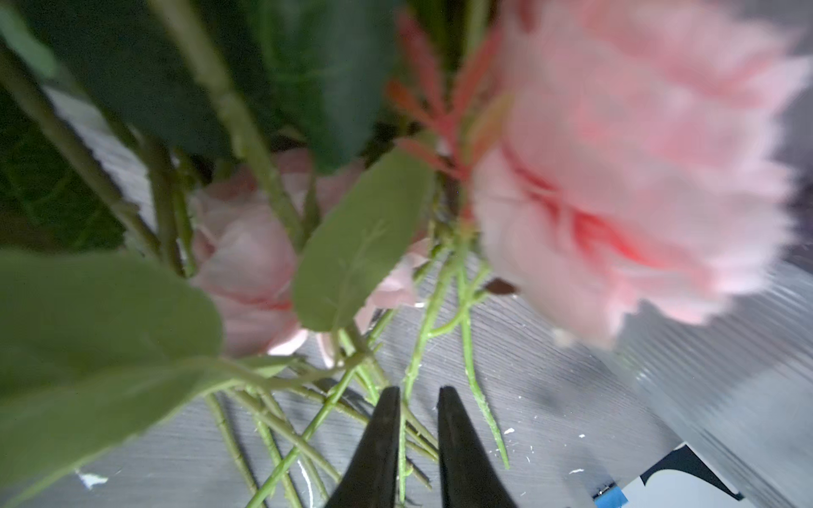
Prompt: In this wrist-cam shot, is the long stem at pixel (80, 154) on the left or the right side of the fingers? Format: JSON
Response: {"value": "left"}

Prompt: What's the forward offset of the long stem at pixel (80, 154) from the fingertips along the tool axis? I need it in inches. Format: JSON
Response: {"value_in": 0.9}

